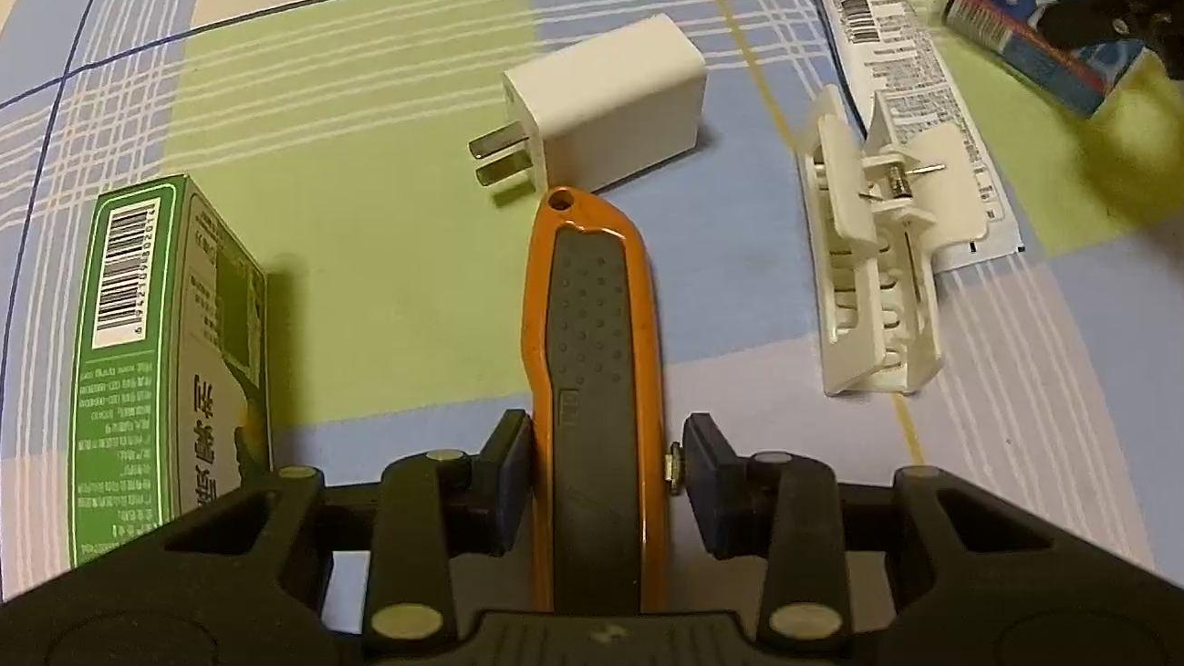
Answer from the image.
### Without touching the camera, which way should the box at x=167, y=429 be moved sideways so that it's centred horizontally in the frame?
right

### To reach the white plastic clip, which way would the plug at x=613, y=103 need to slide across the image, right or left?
right

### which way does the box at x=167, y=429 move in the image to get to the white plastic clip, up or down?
up

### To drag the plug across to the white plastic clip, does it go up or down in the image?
down

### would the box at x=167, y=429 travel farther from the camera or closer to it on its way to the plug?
farther

